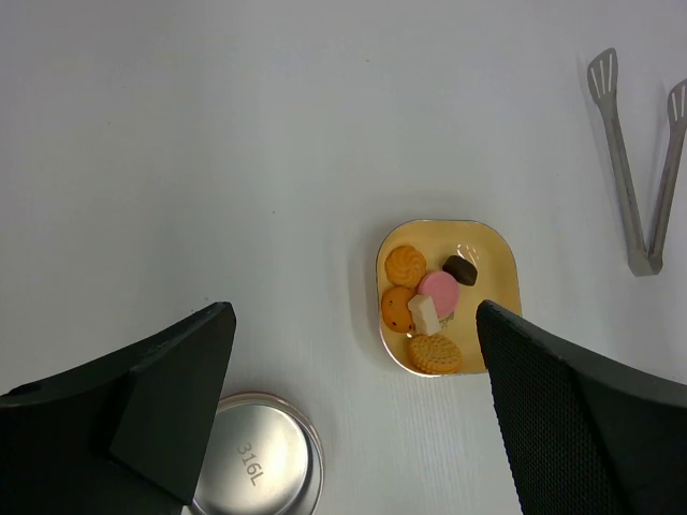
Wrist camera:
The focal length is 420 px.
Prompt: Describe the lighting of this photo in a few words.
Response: Soft, even, slightly dim lighting

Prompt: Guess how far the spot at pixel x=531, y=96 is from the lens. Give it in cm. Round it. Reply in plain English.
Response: The camera is 49 cm from the spot at pixel x=531, y=96.

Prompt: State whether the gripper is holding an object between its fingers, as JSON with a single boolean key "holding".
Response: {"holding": false}

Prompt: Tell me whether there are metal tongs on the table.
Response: Yes, a pair of metal tongs lies on the right side.

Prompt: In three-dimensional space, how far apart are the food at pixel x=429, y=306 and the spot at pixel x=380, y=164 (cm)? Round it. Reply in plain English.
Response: 15 cm or so.

